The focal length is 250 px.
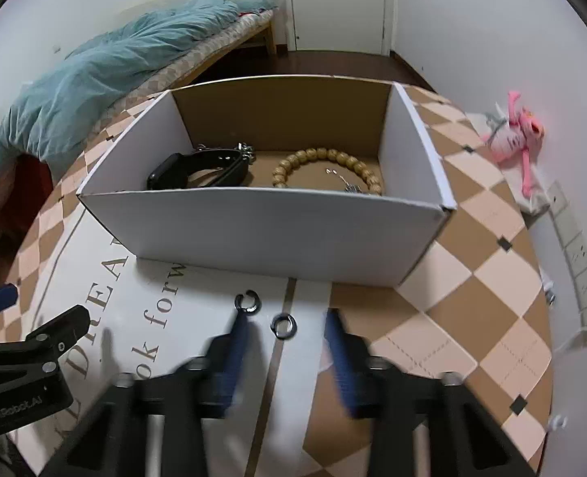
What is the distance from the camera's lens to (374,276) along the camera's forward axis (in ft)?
0.413

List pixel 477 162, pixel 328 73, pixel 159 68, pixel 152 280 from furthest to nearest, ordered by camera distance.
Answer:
pixel 328 73 → pixel 159 68 → pixel 477 162 → pixel 152 280

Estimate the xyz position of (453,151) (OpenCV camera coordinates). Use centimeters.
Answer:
(16.3, -9.0, 20.7)

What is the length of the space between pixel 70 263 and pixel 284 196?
21.3 cm

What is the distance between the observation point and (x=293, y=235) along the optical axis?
0.104 m

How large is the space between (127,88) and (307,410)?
24.92 inches

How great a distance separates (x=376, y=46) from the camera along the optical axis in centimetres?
170.8

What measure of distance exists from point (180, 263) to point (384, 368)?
0.132 m

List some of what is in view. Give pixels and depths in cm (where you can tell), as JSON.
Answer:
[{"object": "low wooden-framed bed", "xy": [224, 45], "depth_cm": 78.0}, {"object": "pink plush toy", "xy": [514, 138]}, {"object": "tan-and-cream diamond-patterned cloth", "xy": [488, 276], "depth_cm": 13.2}]

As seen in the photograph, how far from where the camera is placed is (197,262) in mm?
144

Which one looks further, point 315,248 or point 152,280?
point 152,280

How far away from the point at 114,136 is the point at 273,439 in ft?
1.330

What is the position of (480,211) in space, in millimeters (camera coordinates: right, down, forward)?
(154, -24, 163)

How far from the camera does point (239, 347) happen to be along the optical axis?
0.311 feet

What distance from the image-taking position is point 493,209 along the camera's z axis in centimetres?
16.4

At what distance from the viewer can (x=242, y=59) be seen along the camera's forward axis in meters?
1.792

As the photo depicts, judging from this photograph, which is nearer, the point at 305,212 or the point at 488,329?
the point at 305,212

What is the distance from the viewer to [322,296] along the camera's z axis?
136 millimetres
